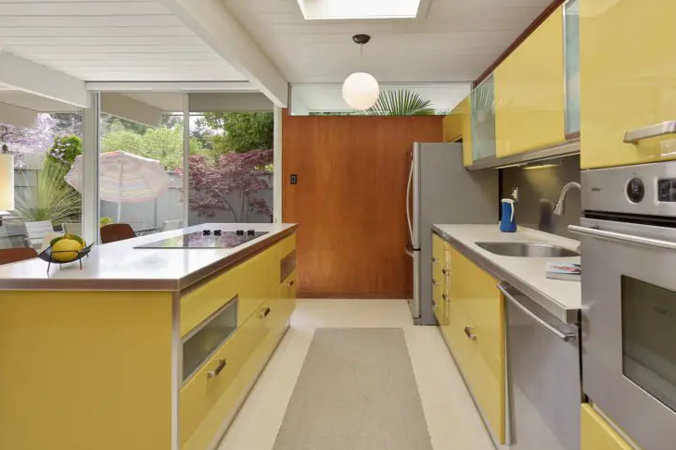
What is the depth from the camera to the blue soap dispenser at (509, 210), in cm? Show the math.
Opposite edges: (513, 188), (512, 232)
Physical size across the line of sight ~ 33.2 cm
Apparent size = sqrt((513 - 512)**2 + (232 - 188)**2) = 44 px
Focal length ~ 440 px
Distance = focal length * physical size / apparent size = 440 * 33.2 / 44 = 332.0 cm
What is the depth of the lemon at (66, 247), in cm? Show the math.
Opposite edges: (47, 249), (86, 249)
Physical size across the line of sight ~ 15.6 cm
Apparent size = 86 - 47 = 39 px
Distance = focal length * physical size / apparent size = 440 * 15.6 / 39 = 176.0 cm
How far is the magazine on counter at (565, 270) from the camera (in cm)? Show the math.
Opposite edges: (546, 270), (581, 272)
Physical size across the line of sight ~ 12.4 cm
Apparent size = sqrt((581 - 546)**2 + (272 - 270)**2) = 35 px
Distance = focal length * physical size / apparent size = 440 * 12.4 / 35 = 155.9 cm
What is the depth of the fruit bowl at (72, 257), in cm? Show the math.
Opposite edges: (37, 255), (87, 256)
Physical size across the line of sight ~ 19.7 cm
Apparent size = sqrt((87 - 37)**2 + (256 - 255)**2) = 50 px
Distance = focal length * physical size / apparent size = 440 * 19.7 / 50 = 173.4 cm
